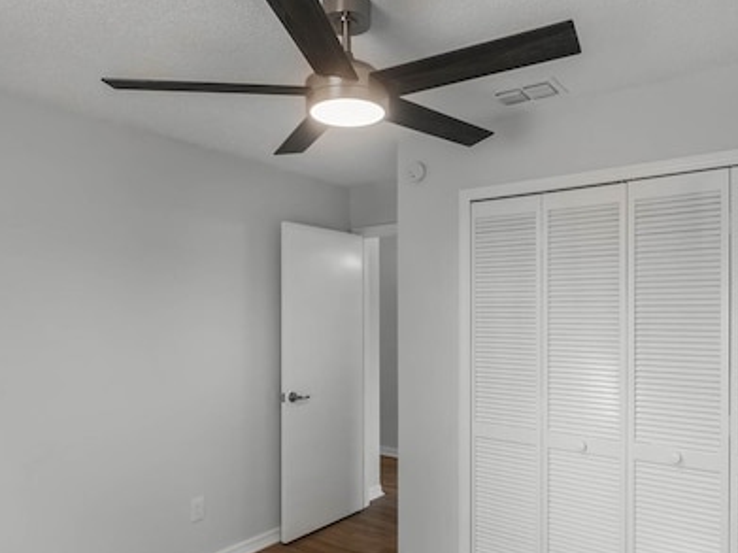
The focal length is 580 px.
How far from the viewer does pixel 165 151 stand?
10.7 ft

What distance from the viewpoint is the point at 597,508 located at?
252 cm

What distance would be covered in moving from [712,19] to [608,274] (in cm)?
104

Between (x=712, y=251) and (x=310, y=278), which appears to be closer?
(x=712, y=251)

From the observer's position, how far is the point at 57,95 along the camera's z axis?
8.73ft

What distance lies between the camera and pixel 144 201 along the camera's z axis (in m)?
3.14

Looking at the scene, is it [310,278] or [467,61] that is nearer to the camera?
[467,61]

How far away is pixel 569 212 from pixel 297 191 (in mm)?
2017

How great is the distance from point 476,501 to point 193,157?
246cm

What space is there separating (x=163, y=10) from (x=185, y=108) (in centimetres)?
93

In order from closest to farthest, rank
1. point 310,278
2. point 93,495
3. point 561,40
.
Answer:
point 561,40 < point 93,495 < point 310,278

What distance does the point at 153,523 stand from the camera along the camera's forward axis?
3.07m

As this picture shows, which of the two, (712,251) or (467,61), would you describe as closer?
(467,61)

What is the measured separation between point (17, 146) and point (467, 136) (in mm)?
1991

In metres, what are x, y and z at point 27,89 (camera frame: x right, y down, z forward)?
(-1.49, -0.81, 2.60)

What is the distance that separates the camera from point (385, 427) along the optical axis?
6070 millimetres

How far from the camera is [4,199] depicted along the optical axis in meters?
2.59

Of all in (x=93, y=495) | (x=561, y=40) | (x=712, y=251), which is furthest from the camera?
(x=93, y=495)

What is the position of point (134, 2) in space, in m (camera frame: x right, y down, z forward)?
(-0.74, -0.86, 1.89)

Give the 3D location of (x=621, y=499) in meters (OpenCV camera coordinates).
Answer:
(1.11, 0.98, 2.46)

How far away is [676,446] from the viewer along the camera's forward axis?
7.65 ft

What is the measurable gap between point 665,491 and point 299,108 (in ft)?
7.80

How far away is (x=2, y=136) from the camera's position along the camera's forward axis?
2.60m
